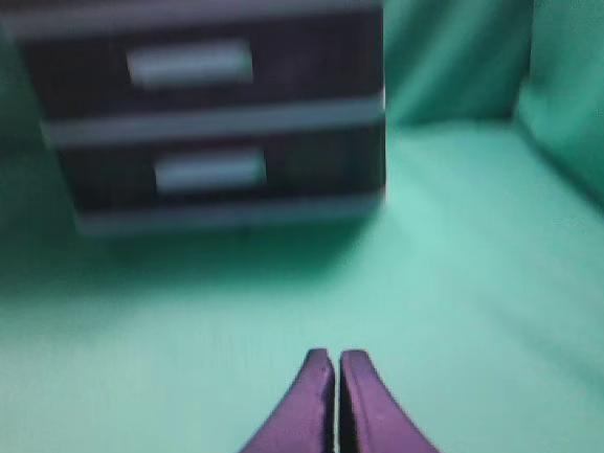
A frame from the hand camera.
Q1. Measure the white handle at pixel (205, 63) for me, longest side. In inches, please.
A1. 4

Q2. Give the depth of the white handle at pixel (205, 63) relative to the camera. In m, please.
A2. 0.45

